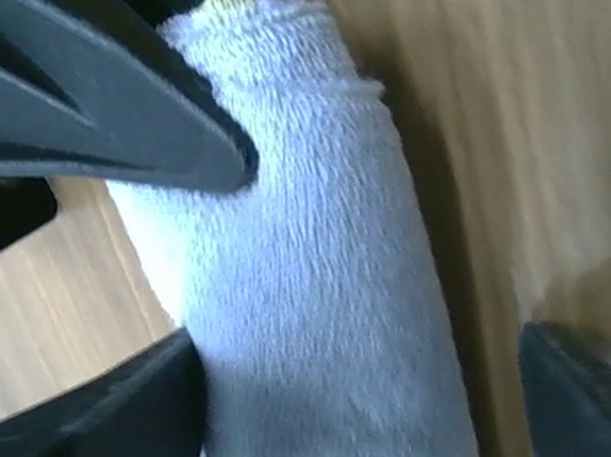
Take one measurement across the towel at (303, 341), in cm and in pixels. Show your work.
Real size: about 4.8 cm
Opposite edges: (205, 368), (443, 305)
Apparent size = sqrt((443 - 205)^2 + (368 - 305)^2) = 246 px
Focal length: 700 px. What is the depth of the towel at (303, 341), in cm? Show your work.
Depth = focal length * real size / apparent size = 700 * 4.8 / 246 = 13.7 cm
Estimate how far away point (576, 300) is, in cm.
14.1
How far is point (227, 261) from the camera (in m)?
0.124
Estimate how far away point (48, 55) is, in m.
0.116
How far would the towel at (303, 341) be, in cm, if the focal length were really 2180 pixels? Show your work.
Depth = focal length * real size / apparent size = 2180 * 4.8 / 246 = 42.5 cm
